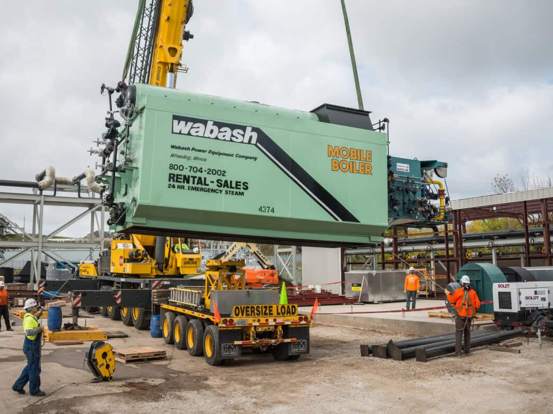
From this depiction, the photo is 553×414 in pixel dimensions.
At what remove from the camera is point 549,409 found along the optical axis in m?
7.04

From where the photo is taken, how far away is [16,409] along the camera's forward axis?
6.98 m

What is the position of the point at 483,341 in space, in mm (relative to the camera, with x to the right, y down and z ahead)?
(5024, 3280, 12094)

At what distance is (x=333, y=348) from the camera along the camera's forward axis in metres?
13.1

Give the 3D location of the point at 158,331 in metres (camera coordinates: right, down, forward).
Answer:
(-3.54, 3.72, 14.31)

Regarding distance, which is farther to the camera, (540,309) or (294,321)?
(540,309)

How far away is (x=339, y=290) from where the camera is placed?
95.7 feet

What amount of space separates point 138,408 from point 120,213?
3.48 m

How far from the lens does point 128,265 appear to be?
16.6 meters

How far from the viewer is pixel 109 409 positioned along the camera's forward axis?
7014mm

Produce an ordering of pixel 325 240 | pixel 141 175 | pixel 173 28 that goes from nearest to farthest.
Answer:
pixel 141 175 < pixel 325 240 < pixel 173 28

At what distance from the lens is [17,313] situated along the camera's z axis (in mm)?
19444

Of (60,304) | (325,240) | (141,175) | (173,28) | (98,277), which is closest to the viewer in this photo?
(141,175)

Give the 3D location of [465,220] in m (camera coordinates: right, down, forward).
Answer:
(10.74, 0.76, 28.32)

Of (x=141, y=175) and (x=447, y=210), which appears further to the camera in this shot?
(x=447, y=210)

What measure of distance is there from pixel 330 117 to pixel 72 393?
7031 millimetres

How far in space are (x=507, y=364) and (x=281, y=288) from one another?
4.93m

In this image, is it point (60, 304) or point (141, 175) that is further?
point (60, 304)

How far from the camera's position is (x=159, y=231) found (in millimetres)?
9125

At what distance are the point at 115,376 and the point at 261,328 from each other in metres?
3.15

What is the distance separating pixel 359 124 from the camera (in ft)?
33.9

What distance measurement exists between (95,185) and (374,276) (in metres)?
14.9

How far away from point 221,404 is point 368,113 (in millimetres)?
6636
